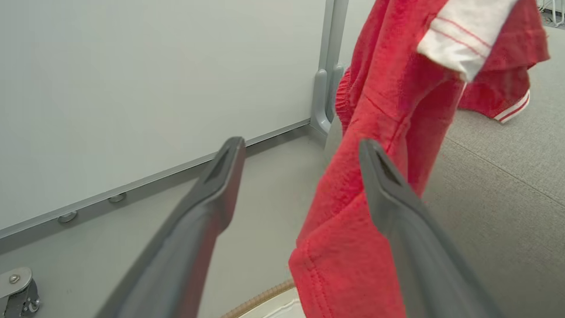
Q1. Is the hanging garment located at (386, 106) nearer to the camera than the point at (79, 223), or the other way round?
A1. The hanging garment located at (386, 106)

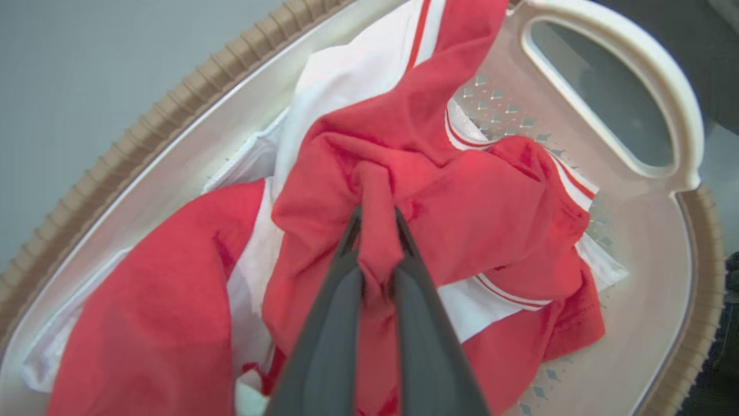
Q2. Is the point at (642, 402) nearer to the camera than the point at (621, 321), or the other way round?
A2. The point at (642, 402)

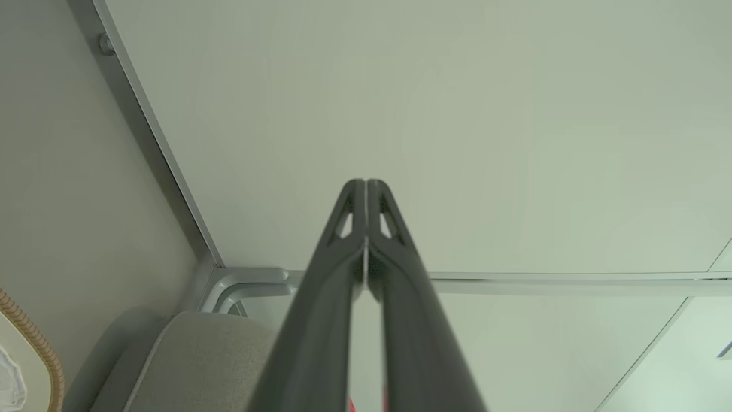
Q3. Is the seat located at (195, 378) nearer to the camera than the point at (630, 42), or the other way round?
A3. The point at (630, 42)

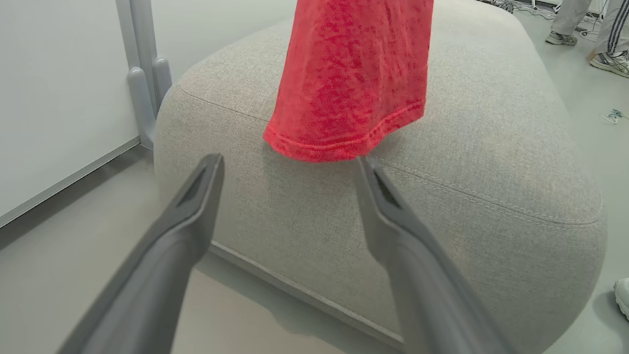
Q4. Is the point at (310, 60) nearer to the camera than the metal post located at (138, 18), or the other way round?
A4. The point at (310, 60)

